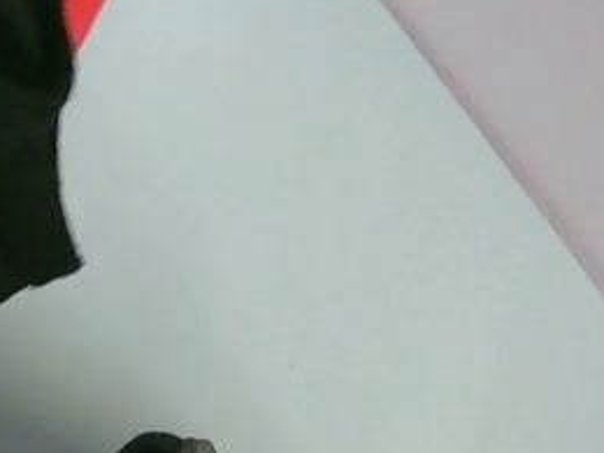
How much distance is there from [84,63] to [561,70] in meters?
0.322

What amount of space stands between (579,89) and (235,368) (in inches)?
11.81

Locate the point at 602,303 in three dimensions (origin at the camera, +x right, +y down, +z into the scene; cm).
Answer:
(24.7, 6.5, 79.6)

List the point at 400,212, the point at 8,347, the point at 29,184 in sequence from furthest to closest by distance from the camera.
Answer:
the point at 400,212, the point at 8,347, the point at 29,184

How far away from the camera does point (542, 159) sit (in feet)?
2.252

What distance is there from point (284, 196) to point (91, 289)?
142mm

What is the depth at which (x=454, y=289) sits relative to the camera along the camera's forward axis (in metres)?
0.629

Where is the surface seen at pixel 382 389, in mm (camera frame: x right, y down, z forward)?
(47, 98, 560)

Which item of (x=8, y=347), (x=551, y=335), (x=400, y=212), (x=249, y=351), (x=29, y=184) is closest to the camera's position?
(x=29, y=184)

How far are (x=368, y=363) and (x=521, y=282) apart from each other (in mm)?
193

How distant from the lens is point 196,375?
0.448 meters

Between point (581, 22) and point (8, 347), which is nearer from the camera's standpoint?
point (8, 347)

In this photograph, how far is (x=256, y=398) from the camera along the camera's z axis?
477mm

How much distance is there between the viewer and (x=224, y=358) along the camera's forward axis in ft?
1.519

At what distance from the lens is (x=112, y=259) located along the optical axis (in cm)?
41.9

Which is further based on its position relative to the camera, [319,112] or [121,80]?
[319,112]

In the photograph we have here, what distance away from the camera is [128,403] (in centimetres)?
41.6

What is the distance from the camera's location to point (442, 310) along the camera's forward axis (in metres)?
0.616

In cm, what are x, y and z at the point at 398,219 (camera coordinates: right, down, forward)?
(5.8, -0.4, 59.0)

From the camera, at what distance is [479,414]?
2.097ft

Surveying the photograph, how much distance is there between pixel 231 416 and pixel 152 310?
7.5 centimetres

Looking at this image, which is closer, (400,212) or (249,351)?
(249,351)

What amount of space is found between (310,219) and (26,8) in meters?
0.338
